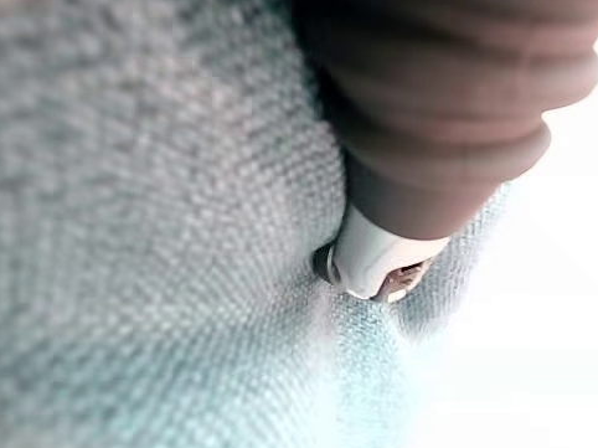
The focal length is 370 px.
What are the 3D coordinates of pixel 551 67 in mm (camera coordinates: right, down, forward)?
(43, -26, 62)

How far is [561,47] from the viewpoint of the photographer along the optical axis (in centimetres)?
5.8

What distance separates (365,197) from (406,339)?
0.061 metres

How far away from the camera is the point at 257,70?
0.069 m

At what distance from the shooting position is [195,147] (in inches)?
2.64

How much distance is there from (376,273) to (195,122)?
53 mm

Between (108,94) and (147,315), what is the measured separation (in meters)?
0.039

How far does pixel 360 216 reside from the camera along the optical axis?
0.282 ft

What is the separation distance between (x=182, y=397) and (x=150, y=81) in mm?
59

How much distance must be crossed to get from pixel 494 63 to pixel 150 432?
0.279 ft

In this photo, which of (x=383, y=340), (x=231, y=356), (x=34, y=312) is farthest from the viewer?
(x=383, y=340)

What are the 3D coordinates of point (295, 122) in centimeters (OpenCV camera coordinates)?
(-0.1, -2.1, 7.7)

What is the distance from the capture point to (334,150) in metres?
0.084

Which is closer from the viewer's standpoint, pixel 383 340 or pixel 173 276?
pixel 173 276

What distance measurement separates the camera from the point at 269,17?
68 millimetres

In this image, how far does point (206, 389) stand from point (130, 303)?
0.085 ft

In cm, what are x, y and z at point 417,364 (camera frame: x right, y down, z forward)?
(3.9, 4.6, 12.6)

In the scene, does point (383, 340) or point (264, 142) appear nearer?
point (264, 142)

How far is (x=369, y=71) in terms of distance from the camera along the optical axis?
0.066 m

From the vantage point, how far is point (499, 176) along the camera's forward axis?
0.246ft

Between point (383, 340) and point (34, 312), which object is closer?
point (34, 312)

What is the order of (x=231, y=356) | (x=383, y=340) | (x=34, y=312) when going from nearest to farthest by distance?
(x=34, y=312) < (x=231, y=356) < (x=383, y=340)

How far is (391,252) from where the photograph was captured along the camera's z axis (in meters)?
0.085
